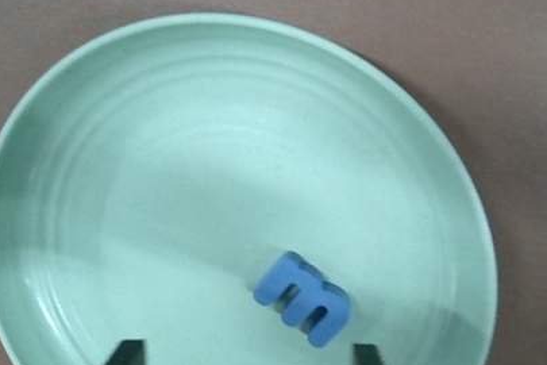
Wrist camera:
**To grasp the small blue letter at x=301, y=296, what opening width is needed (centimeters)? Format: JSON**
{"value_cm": 2.6}

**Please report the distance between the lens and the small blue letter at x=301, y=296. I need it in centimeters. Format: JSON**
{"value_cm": 20.5}

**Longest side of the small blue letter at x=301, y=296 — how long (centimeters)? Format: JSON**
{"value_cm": 3.7}

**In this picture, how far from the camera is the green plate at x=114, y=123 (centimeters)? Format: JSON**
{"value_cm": 20.8}

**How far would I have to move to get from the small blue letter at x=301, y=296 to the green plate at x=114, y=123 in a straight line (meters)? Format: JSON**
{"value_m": 0.101}

